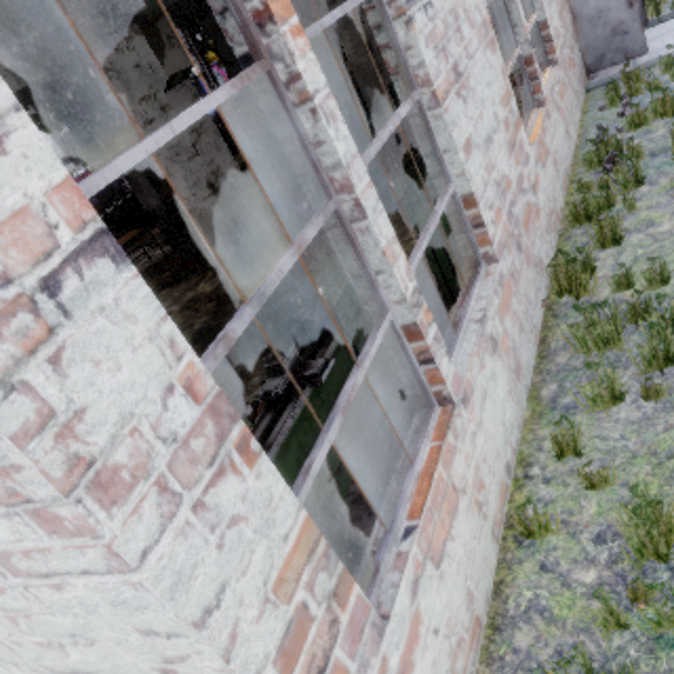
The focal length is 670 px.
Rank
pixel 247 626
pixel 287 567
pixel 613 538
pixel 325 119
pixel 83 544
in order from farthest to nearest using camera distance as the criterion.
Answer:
pixel 613 538 → pixel 325 119 → pixel 287 567 → pixel 247 626 → pixel 83 544

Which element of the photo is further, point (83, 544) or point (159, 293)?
point (159, 293)

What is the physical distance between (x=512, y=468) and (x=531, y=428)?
510 millimetres

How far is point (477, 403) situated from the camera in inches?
193

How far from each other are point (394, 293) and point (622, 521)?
6.75ft

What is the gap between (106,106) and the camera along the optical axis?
1514cm

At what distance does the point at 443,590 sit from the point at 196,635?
200 centimetres

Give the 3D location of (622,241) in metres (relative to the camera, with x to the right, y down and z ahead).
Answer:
(3.26, -1.06, 7.50)

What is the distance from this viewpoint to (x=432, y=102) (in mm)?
5449

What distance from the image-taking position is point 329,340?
584cm

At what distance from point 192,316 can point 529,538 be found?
843 cm

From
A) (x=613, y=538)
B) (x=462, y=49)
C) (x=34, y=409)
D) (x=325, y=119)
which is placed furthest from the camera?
(x=462, y=49)

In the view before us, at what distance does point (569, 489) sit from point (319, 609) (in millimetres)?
2777

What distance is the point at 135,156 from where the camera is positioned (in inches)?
105

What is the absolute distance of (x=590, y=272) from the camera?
711cm

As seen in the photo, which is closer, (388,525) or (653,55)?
(388,525)

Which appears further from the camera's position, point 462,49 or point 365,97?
point 365,97

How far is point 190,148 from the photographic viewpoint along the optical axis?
7686mm

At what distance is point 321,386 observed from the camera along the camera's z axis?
5.47 m

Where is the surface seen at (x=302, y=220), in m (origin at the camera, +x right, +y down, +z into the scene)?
(-0.62, -2.26, 13.90)

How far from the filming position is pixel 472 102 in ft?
20.4

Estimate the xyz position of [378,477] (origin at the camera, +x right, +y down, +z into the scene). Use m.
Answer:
(0.39, 1.28, 5.92)

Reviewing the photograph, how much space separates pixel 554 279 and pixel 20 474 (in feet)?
20.0
